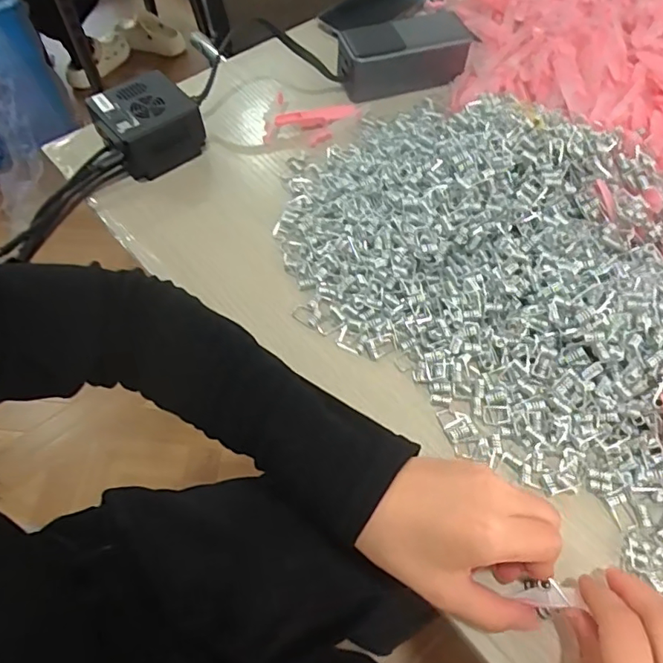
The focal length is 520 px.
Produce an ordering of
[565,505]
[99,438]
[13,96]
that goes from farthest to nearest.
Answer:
[13,96]
[99,438]
[565,505]

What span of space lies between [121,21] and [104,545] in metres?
1.652

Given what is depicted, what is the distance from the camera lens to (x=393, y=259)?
41.1cm

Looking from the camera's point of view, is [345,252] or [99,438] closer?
[345,252]

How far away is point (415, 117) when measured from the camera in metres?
0.497

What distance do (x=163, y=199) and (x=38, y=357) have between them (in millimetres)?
219

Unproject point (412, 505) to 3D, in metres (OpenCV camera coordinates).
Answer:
(0.043, 0.092, 0.274)

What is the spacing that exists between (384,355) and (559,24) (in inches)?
16.16

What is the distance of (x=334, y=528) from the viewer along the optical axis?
0.373 metres

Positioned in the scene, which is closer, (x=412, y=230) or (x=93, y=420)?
(x=412, y=230)

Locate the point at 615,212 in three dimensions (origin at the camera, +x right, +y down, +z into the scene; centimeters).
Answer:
(22.7, -9.5, 41.5)

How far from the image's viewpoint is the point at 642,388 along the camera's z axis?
0.354 metres

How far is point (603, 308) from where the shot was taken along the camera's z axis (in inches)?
14.50

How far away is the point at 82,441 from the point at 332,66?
91.8 cm

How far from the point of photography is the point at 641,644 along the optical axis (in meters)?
0.238

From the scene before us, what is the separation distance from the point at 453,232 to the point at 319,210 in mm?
116

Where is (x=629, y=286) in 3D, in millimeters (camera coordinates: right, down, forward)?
(220, -33, 382)

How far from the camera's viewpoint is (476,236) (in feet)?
1.359

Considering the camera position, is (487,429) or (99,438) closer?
(487,429)

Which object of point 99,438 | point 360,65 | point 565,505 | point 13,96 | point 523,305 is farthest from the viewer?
point 13,96

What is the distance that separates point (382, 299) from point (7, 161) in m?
1.325

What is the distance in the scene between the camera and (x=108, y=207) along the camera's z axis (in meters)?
0.456

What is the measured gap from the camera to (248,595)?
1.288 ft
